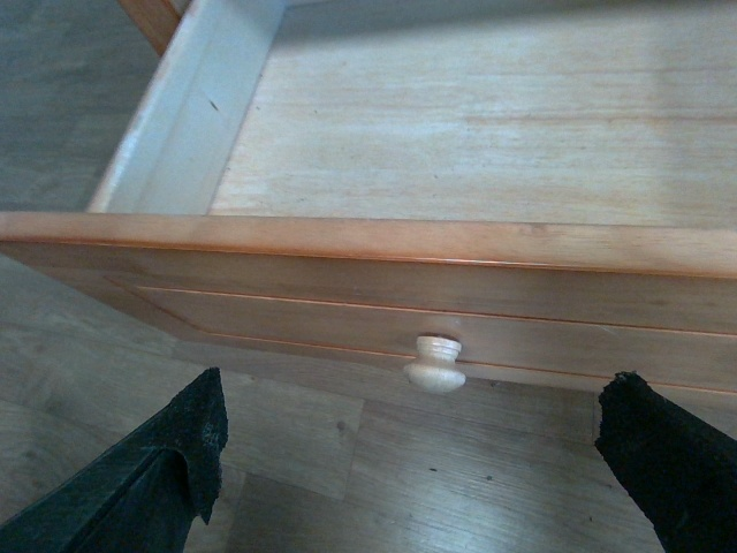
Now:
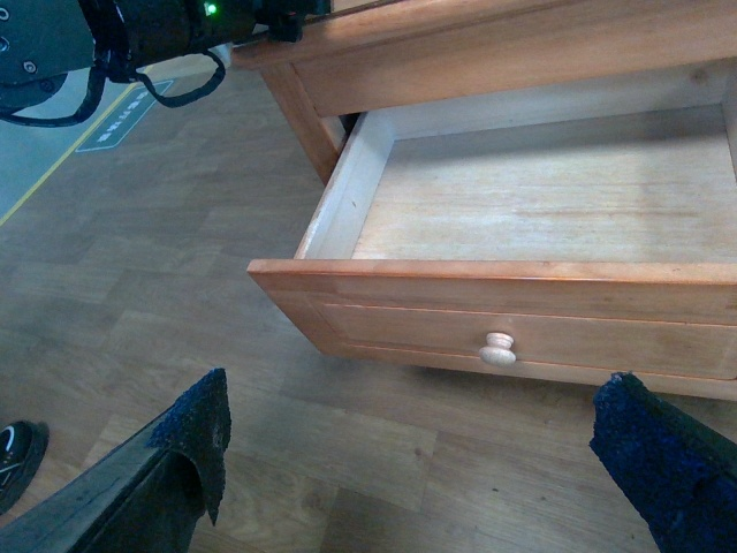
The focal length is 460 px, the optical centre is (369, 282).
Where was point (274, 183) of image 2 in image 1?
hidden
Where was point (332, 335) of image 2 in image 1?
[179, 323]
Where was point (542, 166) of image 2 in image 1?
[504, 44]
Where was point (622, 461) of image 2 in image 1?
on the gripper
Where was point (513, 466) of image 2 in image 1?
[453, 439]
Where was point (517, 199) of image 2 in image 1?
[466, 97]
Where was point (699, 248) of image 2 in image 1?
out of view
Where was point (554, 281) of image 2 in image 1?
[560, 269]
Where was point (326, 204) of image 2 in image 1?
[152, 105]
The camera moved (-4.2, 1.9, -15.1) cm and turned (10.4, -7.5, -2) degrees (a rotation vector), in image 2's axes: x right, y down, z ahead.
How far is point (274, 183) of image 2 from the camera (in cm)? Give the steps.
In image 1: hidden, so can't triangulate
Depth: about 116.1 cm
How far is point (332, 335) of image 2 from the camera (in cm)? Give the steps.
In image 1: (179, 323)
Lens distortion: small
Without the rotation = (179, 323) rotated by (-10.4, 7.5, 2) degrees = (239, 400)
Disparity in x = 239 - 332 = -93 px
Pixels from centre = 239 - 369 = -130 px
Depth = (focal length * move right - pixels from centre * move ahead) / disparity = (460 * (-4.2) - (-130) * (-15.1)) / (-93) = (-1932 - 1963) / (-93) = -3895 / (-93) = 41.9 cm
